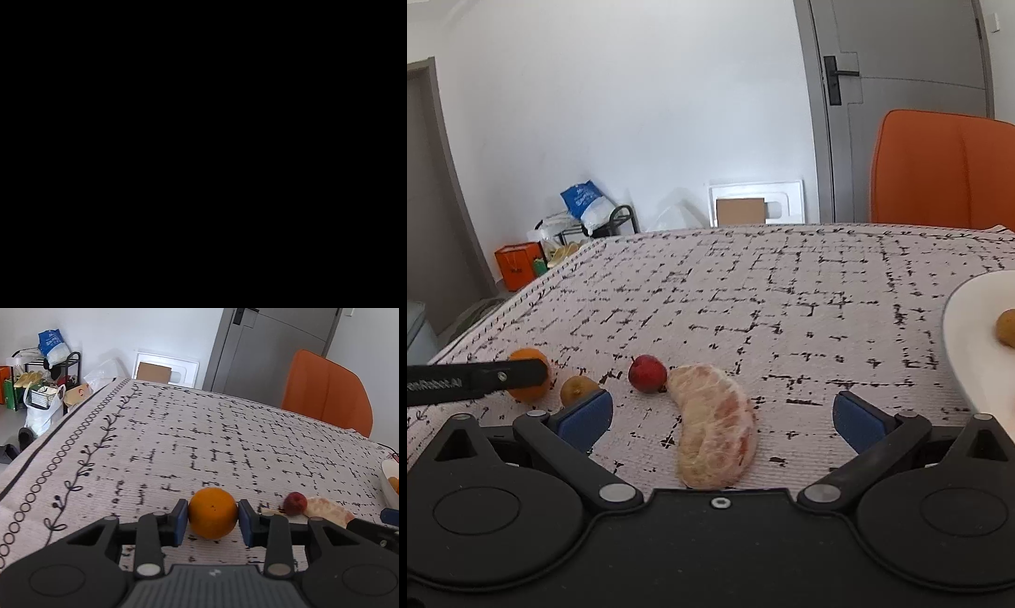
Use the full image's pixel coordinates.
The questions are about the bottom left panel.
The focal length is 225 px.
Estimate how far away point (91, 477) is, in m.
0.181
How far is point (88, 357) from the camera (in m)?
1.426
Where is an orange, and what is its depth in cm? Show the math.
Position in the image: (213, 513)
Opposite edges: (212, 540), (213, 487)
Size in the image = sqrt((213 - 212)^2 + (540 - 487)^2) = 53 px
Physical size ≈ 3.4 cm
Distance = focal length * physical size / size in the image = 225 * 3.4 / 53 = 14.4 cm
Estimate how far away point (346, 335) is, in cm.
129.3
